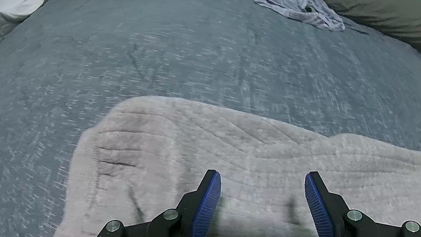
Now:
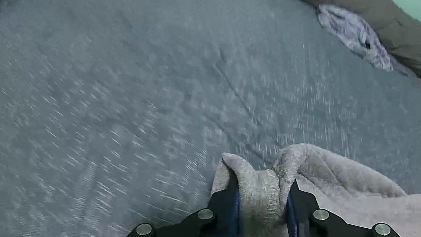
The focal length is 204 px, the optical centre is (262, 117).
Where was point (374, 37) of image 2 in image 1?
[321, 3]
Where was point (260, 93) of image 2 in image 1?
[163, 66]
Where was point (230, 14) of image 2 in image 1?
[156, 13]
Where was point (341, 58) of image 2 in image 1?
[270, 26]
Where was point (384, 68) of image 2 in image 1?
[330, 28]
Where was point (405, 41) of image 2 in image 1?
[358, 0]
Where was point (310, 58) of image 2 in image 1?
[227, 31]
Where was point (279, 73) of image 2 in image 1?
[187, 48]
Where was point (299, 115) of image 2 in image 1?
[197, 77]
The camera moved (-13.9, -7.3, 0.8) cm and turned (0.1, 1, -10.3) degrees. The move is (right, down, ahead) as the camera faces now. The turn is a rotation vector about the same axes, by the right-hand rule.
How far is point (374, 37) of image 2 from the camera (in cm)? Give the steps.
In image 1: (321, 3)
Lens distortion: too large to triangulate
Depth ≈ 59.2 cm
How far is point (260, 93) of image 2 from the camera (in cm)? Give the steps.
In image 1: (163, 66)
Lens distortion: too large to triangulate
Depth ≈ 26.9 cm
